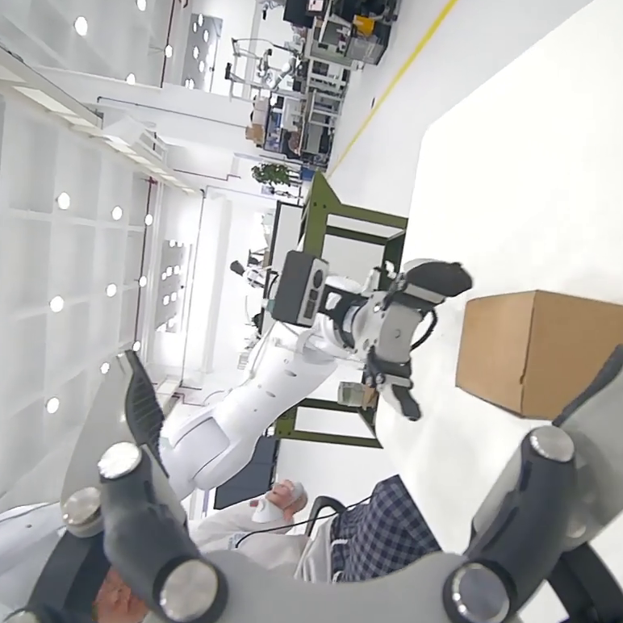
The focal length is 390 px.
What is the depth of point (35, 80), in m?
3.39
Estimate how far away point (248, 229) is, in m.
5.87
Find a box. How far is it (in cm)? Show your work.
Pixel: (529, 350)
Edges: (531, 418), (553, 293)
Span in the image = sqrt((553 - 531)**2 + (418 - 293)**2) = 127 px
Physical span ~ 8.5 cm
Depth = focal length * physical span / span in the image = 390 * 8.5 / 127 = 26.1 cm
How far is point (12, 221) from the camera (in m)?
3.77
